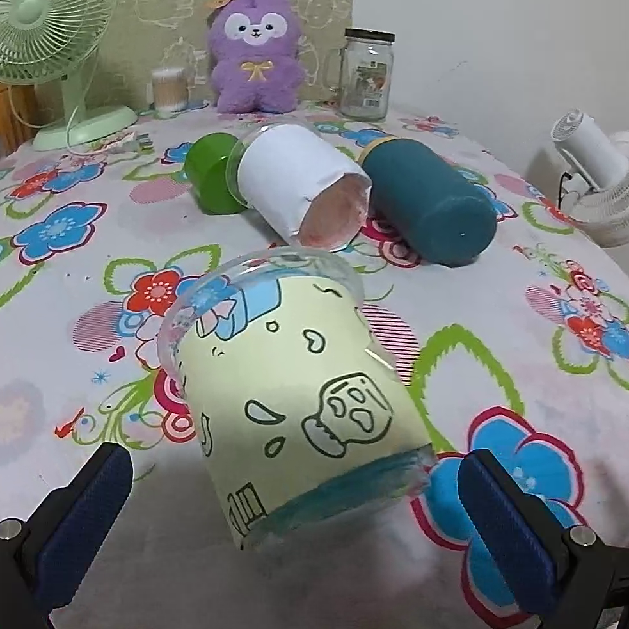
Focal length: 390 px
Input: how wide the yellow cartoon cup at (x=295, y=399) is?
Output: 5.6 cm.
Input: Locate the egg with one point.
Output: I don't see the egg anywhere in the frame.
